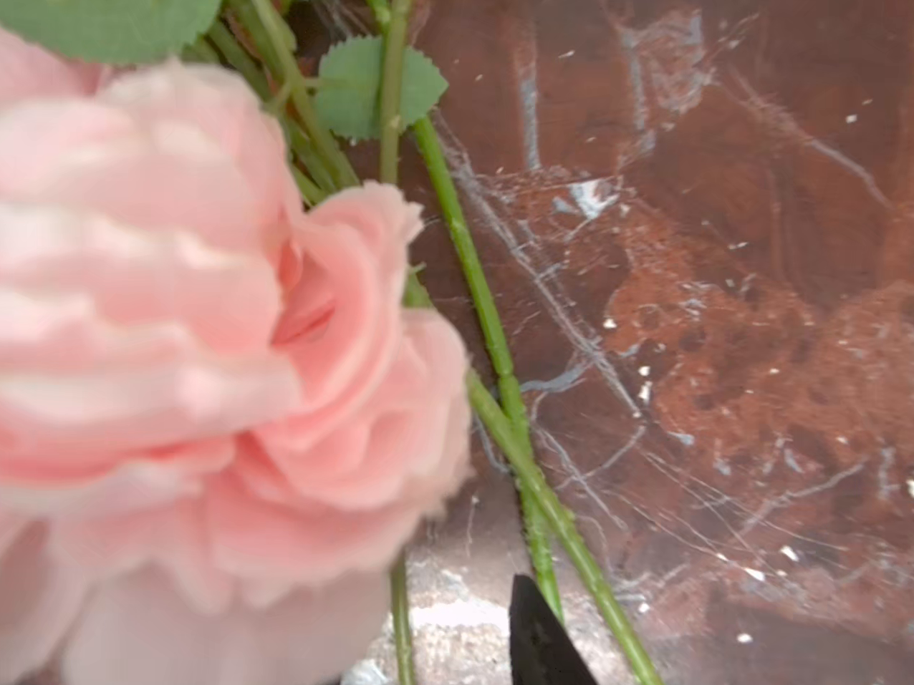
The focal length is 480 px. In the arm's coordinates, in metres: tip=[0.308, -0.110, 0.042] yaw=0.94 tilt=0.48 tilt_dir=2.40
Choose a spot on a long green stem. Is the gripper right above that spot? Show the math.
Long green stem: at (495, 419)
Spot straight below the gripper: (411, 534)
Error right in the picture ≈ 0.021 m
Error up in the picture ≈ 0.031 m
Picture right, in the arm's axes = (cos(yaw), sin(yaw)) = (cos(0.94), sin(0.94)) = (0.590, 0.808)
Picture up, in the arm's axes = (-sin(yaw), cos(yaw)) = (-0.808, 0.590)
Move = error right × picture right + error up × picture up = 0.021 × (0.590, 0.808) + 0.031 × (-0.808, 0.590) = (-0.013, 0.035) m
New position = tip + move = (0.308, -0.110) + (-0.013, 0.035) = (0.295, -0.075) m
Length of the move = √((-0.013)² + 0.035²) = 0.037 m
Lined up (within 0.02 m)? 0.037 ≥ 0.02, so no
